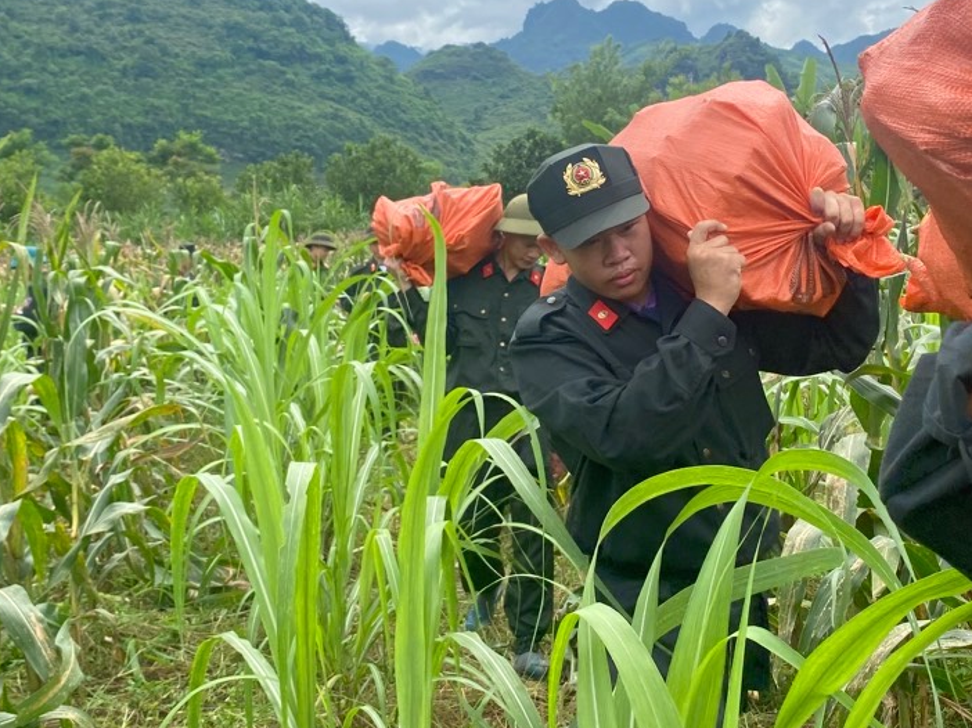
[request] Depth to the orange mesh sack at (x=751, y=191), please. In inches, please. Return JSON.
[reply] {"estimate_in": 96.3}
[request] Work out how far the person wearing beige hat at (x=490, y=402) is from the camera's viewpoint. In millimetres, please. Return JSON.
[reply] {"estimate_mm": 4657}
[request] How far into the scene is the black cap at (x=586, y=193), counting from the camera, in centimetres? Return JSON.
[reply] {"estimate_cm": 253.5}
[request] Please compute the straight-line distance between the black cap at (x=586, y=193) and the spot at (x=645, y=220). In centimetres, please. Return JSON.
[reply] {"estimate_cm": 15.5}
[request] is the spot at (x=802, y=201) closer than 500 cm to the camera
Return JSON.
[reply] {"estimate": true}
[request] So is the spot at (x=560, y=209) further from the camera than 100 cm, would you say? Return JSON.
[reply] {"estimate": true}
